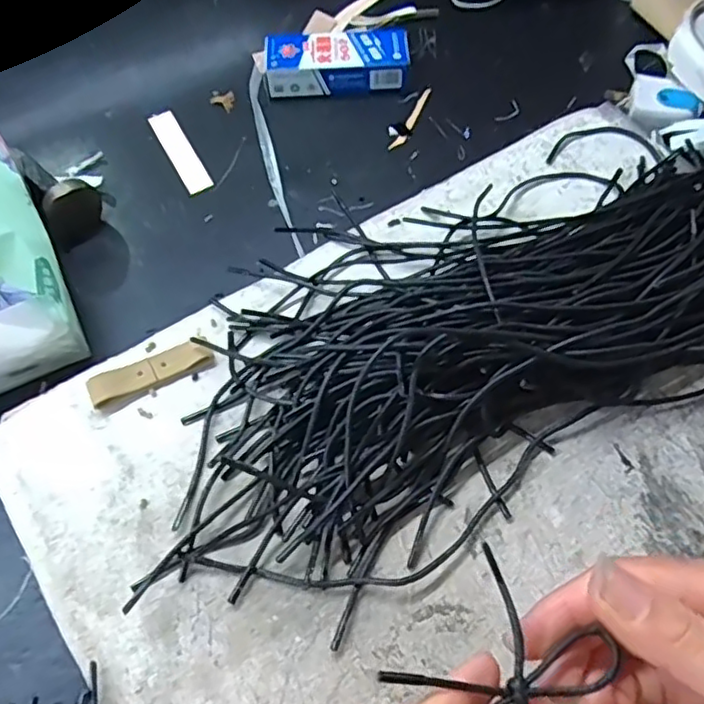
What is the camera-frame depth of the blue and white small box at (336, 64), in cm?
47.5
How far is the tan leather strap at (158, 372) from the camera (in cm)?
31.7
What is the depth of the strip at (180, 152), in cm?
44.9
